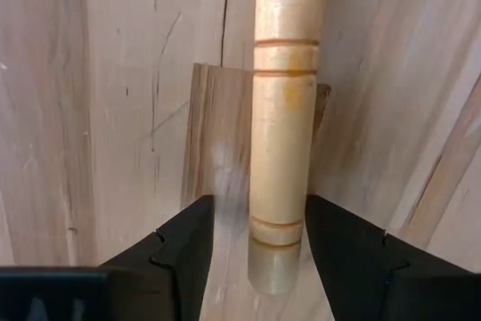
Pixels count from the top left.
How far from the tips of my gripper is the trowel handle at [282, 134] (m)? Roughly is fine.
0.04 m.
